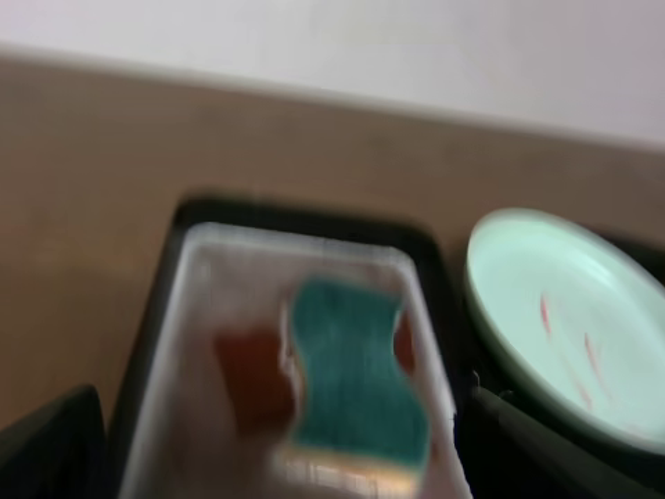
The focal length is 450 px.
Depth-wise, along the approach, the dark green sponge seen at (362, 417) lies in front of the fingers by 10.7 centimeters.
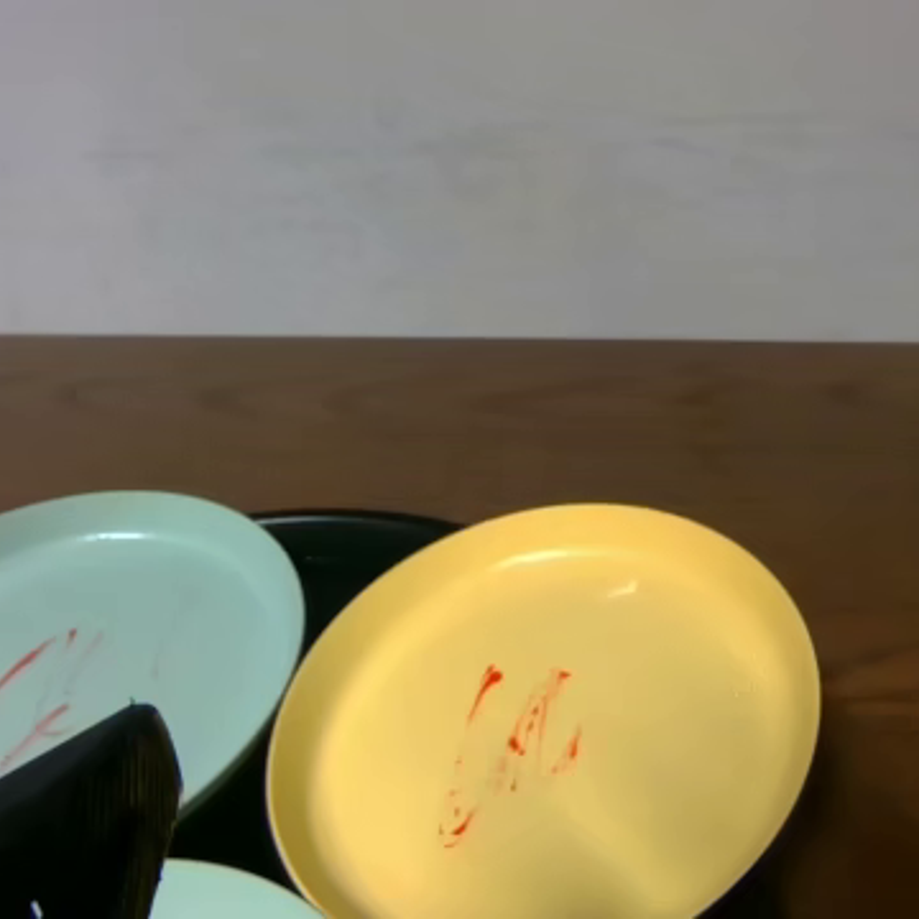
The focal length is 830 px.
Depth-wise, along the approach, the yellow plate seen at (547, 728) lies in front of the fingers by 14.7 centimeters.
